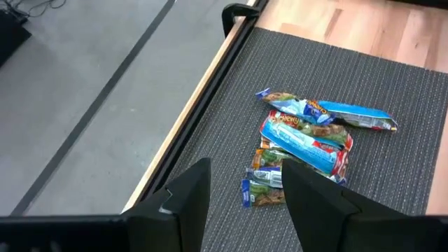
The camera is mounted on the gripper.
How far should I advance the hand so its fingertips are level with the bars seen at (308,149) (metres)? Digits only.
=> 0.188
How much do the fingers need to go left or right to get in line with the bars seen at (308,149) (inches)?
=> right 4.1
